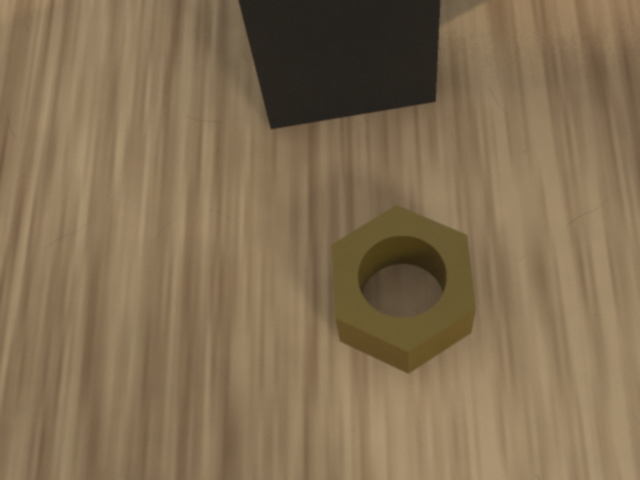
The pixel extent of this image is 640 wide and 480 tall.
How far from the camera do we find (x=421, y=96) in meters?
0.309

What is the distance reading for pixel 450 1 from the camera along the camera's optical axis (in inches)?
13.01

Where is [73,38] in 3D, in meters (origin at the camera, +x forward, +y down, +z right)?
(0.337, -0.071, -0.086)

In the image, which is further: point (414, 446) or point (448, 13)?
point (448, 13)

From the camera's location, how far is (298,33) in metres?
0.271

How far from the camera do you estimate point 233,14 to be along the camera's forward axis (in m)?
0.336

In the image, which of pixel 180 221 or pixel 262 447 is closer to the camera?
pixel 262 447

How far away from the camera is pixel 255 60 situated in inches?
11.00

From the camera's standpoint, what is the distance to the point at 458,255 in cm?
26.9

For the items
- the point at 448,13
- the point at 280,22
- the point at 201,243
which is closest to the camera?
the point at 280,22

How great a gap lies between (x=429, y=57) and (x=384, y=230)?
0.057m

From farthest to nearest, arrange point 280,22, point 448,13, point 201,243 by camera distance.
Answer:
point 448,13 > point 201,243 > point 280,22

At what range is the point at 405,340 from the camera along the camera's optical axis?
26.0 centimetres

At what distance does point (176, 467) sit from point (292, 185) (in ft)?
0.308

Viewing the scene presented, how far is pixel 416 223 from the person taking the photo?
0.899 feet

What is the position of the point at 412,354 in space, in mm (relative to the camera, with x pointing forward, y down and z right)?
(262, 31, 25)

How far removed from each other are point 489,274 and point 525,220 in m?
0.021

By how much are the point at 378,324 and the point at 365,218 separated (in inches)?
1.85

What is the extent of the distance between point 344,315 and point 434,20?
8.8 centimetres

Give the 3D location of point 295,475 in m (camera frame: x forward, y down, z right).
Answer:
(0.267, 0.065, -0.007)

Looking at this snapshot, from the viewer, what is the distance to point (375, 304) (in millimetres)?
287
